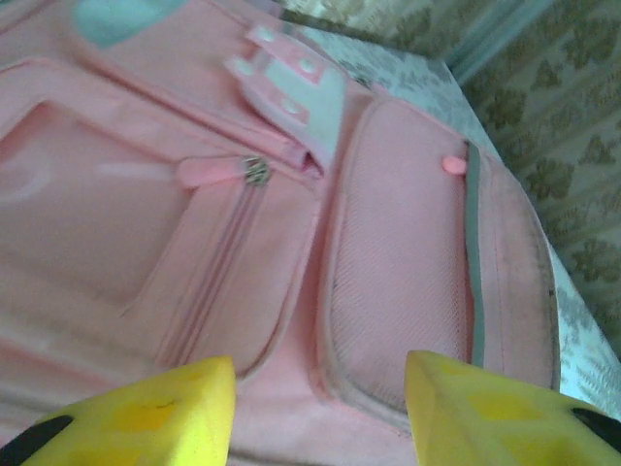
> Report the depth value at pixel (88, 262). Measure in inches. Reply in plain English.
Looking through the camera, pixel (88, 262) is about 5 in away.
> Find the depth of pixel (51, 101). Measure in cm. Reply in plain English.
The estimated depth of pixel (51, 101) from the camera is 16 cm.
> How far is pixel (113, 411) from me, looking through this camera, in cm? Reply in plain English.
The z-distance from the camera to pixel (113, 411) is 7 cm.
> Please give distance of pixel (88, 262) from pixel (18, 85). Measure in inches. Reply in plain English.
The actual distance between pixel (88, 262) and pixel (18, 85) is close to 3 in.
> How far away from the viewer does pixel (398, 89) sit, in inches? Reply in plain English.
The distance between the lens and pixel (398, 89) is 20 in.
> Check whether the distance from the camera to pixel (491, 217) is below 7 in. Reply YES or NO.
NO.
